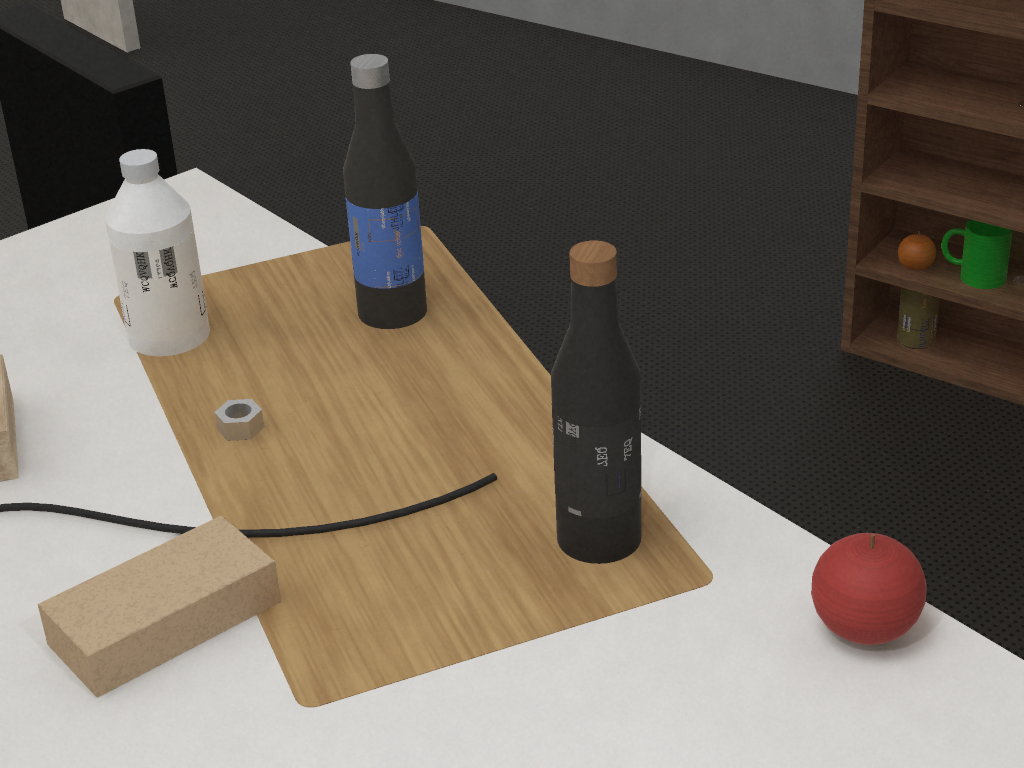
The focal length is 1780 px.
Who is nearer to the camera, the nut located at (239,419) or the bottle located at (596,418)?
bottle

Who is nearer to the camera, the box located at (159,604) or point (268,346)?
box located at (159,604)

Who is nearer to the camera, point (848,93) or point (667,603)?
point (667,603)

Who is nearer to the camera, point (699,208) or point (279,529)?
point (279,529)

